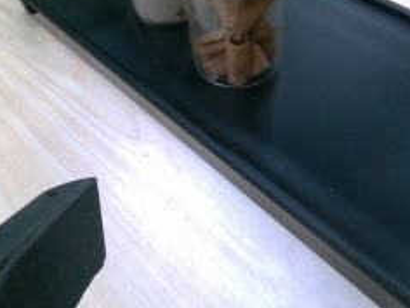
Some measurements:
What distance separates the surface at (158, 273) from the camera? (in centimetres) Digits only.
21

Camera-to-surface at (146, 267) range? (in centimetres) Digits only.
21

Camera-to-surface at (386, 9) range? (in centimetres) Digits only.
30

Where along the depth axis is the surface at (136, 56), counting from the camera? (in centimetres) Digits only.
30

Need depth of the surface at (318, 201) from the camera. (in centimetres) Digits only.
21

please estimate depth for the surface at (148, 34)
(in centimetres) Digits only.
31

